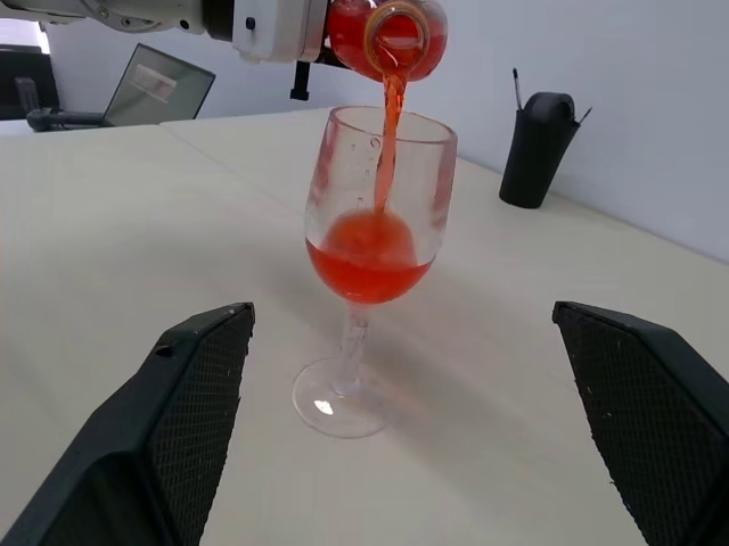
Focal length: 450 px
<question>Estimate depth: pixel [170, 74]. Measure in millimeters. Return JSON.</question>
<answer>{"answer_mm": 1048}</answer>
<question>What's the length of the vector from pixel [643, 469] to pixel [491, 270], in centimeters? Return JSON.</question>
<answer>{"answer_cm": 39.9}</answer>
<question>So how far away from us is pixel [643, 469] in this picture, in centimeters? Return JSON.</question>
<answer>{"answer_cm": 7.3}</answer>
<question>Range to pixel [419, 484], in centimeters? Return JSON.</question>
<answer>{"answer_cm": 24.4}</answer>
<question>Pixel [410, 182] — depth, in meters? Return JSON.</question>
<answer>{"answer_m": 0.189}</answer>
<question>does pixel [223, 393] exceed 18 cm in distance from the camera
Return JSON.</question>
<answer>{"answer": false}</answer>
